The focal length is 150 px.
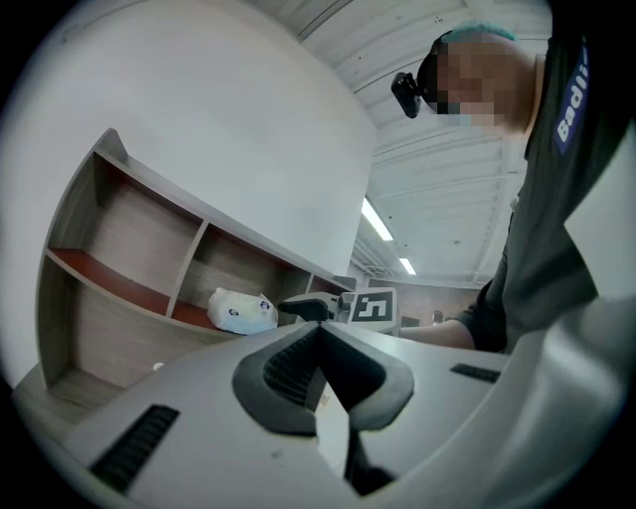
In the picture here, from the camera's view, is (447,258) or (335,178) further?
(447,258)

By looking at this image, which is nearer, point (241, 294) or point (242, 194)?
point (241, 294)

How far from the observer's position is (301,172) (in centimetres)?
54.4

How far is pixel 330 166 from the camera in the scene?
655 millimetres

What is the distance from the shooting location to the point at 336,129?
68.4 centimetres

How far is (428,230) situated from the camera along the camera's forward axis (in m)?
2.114

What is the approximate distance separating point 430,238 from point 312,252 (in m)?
2.640

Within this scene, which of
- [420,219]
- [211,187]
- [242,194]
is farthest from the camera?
[420,219]

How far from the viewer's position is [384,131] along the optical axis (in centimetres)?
107.8

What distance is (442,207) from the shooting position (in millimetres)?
1587

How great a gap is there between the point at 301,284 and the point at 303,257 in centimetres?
14.8

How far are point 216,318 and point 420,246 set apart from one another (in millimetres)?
3260

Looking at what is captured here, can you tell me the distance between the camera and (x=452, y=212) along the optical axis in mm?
1573

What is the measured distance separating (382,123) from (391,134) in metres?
0.134

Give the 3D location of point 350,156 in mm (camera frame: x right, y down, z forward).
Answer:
(186, -557, 771)

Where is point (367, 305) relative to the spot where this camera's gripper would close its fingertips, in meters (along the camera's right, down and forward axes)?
(0.055, 0.014, 0.071)

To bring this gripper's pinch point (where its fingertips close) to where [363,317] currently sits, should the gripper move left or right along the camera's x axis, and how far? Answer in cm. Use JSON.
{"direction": "right", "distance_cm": 4.6}

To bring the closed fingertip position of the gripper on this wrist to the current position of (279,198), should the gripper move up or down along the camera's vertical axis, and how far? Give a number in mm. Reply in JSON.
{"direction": "up", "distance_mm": 239}

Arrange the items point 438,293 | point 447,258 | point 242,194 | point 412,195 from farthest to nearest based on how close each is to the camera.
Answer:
point 438,293, point 447,258, point 412,195, point 242,194

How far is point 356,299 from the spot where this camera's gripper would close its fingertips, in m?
0.100

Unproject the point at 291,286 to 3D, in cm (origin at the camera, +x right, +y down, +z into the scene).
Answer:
(-8.4, 10.8, 46.5)

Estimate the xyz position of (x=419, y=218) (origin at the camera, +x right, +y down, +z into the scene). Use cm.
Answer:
(151.2, -51.6, 195.6)

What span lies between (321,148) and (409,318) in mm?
4933

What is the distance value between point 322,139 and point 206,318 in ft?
2.666

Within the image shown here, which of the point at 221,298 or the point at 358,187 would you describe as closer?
the point at 221,298

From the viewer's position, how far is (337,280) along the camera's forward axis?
633 millimetres

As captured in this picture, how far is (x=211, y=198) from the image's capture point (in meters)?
0.338
